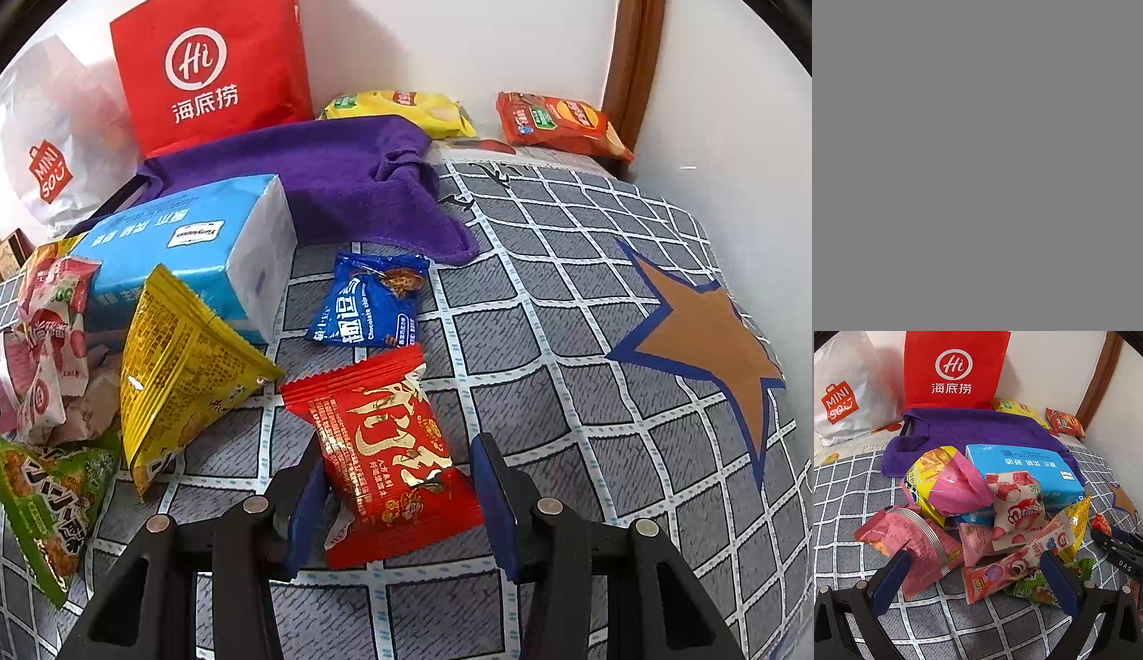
camera to the surface at 220,163 distance pls
A: 0.670 m
B: 0.326 m
C: 1.376 m
Answer: B
How far is the red snack packet seen at 391,464 to the surface at 409,458?
Answer: 0.006 m
How far into the scene is the surface at 349,475, counting from the camera?
A: 0.050 m
B: 0.093 m
Answer: B
Now find how far the surface at 220,163 is from the surface at 349,597.
A: 0.202 m
B: 0.426 m
Answer: B
Which lies at a shorter distance from the camera: the surface at 419,184 or the red snack packet seen at 391,464?
A: the surface at 419,184
B: the red snack packet seen at 391,464
Answer: B
What is the range offset of the surface at 460,76 behind the surface at 349,597?
A: 0.304 m
B: 0.149 m
C: 0.621 m
D: 1.268 m
Answer: A
the depth at the surface at 516,228?
A: 0.217 m
B: 0.444 m
C: 0.106 m
D: 0.910 m
Answer: A
